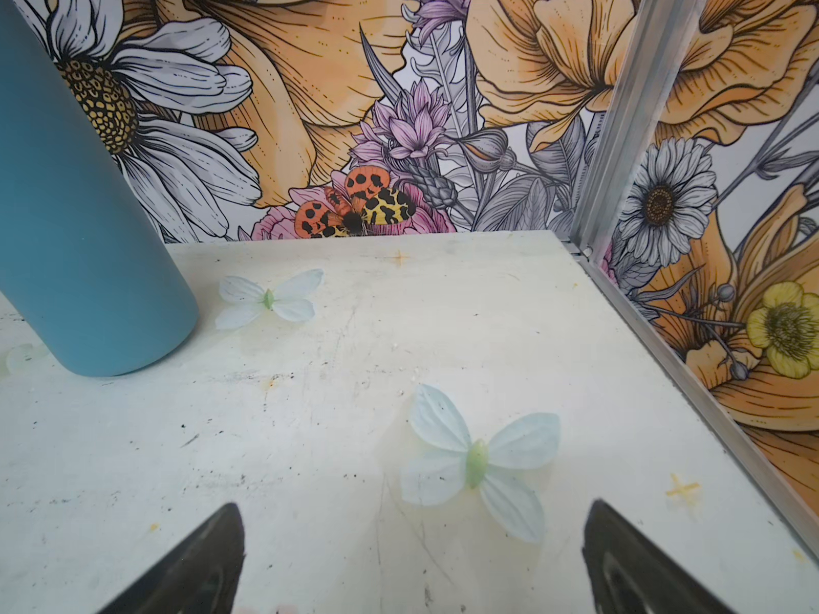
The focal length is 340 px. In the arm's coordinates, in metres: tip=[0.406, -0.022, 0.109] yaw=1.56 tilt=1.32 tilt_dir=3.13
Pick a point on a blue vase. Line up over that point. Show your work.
Blue vase: at (38, 213)
Where the gripper would land: below the image
Error right in the image ≈ -0.206 m
Error up in the image ≈ 0.147 m
Image right, in the arm's axes = (cos(yaw), sin(yaw)) = (cos(1.56), sin(1.56)) = (0.011, 1.000)
Image up, in the arm's axes = (-sin(yaw), cos(yaw)) = (-1.000, 0.011)
Move = error right × image right + error up × image up = -0.206 × (0.011, 1.000) + 0.147 × (-1.000, 0.011) = (-0.149, -0.204) m
Goal = tip + move = (0.406, -0.022) + (-0.149, -0.204) = (0.257, -0.226) m
Length of the move = √((-0.149)² + (-0.204)²) = 0.253 m
Already lined up (within 0.02 m)? 0.253 ≥ 0.02, so no
